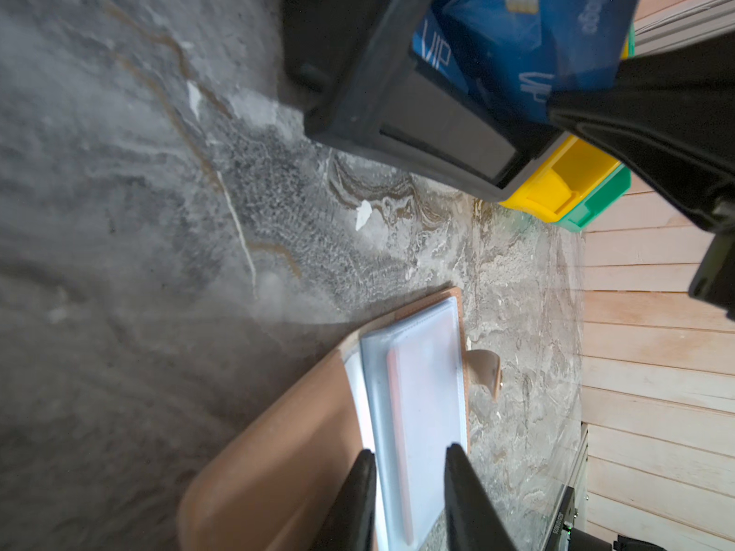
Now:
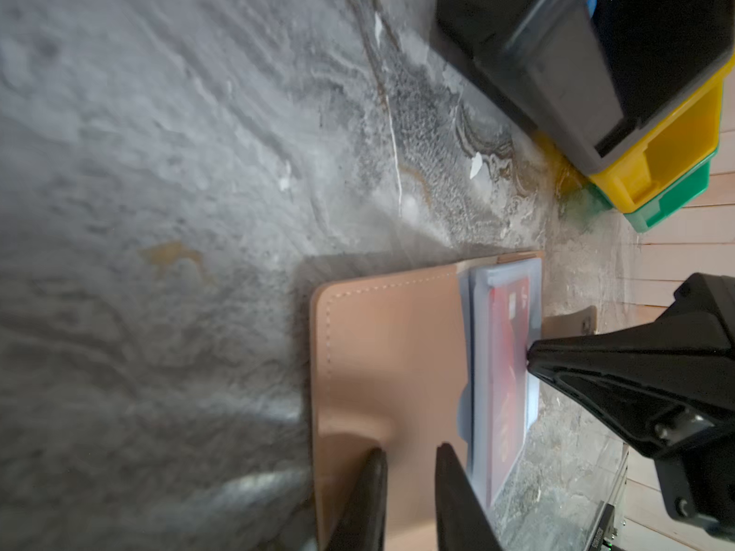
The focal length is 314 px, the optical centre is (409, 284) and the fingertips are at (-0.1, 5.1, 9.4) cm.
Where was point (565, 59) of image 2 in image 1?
[421, 119]
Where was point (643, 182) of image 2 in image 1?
[560, 194]
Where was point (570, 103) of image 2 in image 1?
[446, 152]
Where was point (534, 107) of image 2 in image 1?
[405, 159]
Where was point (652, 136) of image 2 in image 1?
[555, 159]
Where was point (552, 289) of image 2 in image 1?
[480, 311]
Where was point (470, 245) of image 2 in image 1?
[364, 299]
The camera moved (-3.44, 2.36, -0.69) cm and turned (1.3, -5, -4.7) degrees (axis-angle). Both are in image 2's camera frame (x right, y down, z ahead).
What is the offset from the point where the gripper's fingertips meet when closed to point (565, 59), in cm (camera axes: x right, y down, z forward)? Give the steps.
Same point in image 1: (421, 119)
Lens distortion: small
With the camera's turn undone = (421, 119) rotated by (-1.3, 5, 4.7) degrees = (461, 129)
Parallax in x = 461 - 565 = -104 px
Pixels from centre = 461 - 409 = 52 px
Depth = (focal length * move right - pixels from centre * move ahead) / parallax = (314 * (-3.44) - 52 * (-0.69)) / (-104) = (-1080.16 - (-35.88)) / (-104) = -1044.28 / (-104) = 10.0 cm
Right of the camera ≈ 5.0 cm
Down from the camera ≈ -6.7 cm
Offset = (right, down, depth) - fingertips = (5.0, -6.7, 10.0) - (-0.1, 5.1, 9.4) = (5.1, -11.8, 0.6) cm
Between the fingers? no
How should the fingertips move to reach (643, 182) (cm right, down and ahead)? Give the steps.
Same point in image 1: (560, 194)
Lens distortion: small
With the camera's turn undone = (560, 194) rotated by (-1.3, 5, 4.7) degrees = (601, 212)
Parallax in x = 601 - 643 = -42 px
Pixels from centre = 601 - 409 = 192 px
Depth = (focal length * move right - pixels from centre * move ahead) / parallax = (314 * (-3.44) - 192 * (-0.69)) / (-42) = (-1080.16 - (-132.48)) / (-42) = -947.68 / (-42) = 22.6 cm
Right of the camera ≈ 16.9 cm
Down from the camera ≈ -6.9 cm
Offset = (right, down, depth) - fingertips = (16.9, -6.9, 22.6) - (-0.1, 5.1, 9.4) = (17.0, -12.0, 13.2) cm
Between the fingers? no
